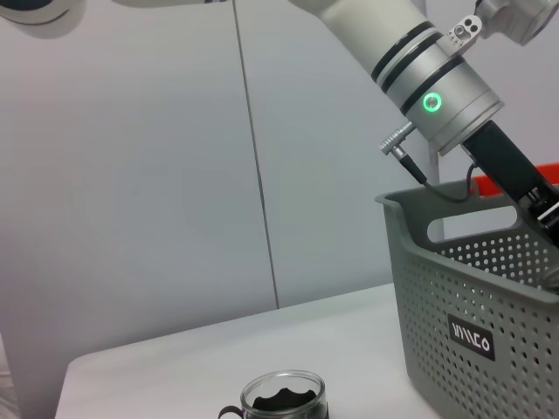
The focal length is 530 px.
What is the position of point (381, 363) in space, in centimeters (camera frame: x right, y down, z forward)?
(11.1, 17.5, 61.4)

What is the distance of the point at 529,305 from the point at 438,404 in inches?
7.58

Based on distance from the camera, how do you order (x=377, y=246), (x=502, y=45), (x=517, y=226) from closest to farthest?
(x=517, y=226) → (x=502, y=45) → (x=377, y=246)

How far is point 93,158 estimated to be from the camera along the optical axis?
76.3 cm

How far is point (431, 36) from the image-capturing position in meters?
0.406

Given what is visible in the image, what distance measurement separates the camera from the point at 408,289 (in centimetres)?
50.3

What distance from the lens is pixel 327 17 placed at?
0.430m

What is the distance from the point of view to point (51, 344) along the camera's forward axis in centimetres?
77.9

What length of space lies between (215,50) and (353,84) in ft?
0.730

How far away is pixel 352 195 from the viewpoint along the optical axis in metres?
0.876

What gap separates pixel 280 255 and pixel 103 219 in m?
0.279

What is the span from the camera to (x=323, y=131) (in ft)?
2.777

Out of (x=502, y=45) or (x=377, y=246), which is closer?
(x=502, y=45)

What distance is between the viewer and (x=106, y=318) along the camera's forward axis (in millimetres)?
795

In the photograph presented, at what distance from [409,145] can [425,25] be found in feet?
1.591

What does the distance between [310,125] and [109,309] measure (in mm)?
417

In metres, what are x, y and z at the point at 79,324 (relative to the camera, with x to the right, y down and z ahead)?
(-0.303, 0.165, 0.785)

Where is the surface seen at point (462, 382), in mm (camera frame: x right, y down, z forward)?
(146, 140, 438)

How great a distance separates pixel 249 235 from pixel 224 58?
272 millimetres

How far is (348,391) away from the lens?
0.560 m

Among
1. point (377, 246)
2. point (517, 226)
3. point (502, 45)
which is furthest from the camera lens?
point (377, 246)

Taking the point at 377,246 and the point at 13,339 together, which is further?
the point at 377,246
